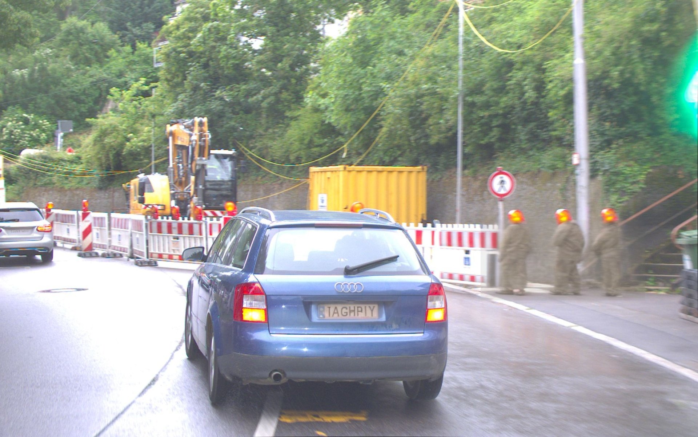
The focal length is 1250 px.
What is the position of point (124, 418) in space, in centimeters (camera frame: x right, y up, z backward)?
(-150, -138, -845)

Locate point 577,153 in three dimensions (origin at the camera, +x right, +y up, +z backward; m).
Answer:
(4.60, 1.20, -24.85)

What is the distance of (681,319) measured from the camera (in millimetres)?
15303

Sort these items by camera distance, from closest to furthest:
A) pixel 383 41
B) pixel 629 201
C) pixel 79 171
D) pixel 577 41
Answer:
pixel 629 201, pixel 577 41, pixel 383 41, pixel 79 171

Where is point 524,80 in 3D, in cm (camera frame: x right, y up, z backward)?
(369, 274, -2580)

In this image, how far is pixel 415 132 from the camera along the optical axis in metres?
32.0

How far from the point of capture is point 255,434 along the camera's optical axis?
805cm

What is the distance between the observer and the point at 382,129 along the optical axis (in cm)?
3561

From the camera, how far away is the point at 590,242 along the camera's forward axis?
19573mm

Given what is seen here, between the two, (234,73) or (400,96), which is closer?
(400,96)

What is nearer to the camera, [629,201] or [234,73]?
[629,201]

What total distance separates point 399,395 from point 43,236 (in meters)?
22.1

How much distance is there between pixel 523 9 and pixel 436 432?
70.8 feet

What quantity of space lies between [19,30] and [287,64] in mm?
23480

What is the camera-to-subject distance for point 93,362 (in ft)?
39.0

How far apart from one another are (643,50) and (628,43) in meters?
0.42

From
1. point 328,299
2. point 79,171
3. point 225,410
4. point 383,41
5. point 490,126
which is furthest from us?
point 79,171

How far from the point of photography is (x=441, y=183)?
104 ft

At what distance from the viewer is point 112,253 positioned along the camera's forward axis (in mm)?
31576

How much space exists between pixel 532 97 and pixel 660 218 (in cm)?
562

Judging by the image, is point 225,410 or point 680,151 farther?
point 680,151

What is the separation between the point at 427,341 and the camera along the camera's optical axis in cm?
815

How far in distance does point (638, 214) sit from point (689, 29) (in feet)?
10.9
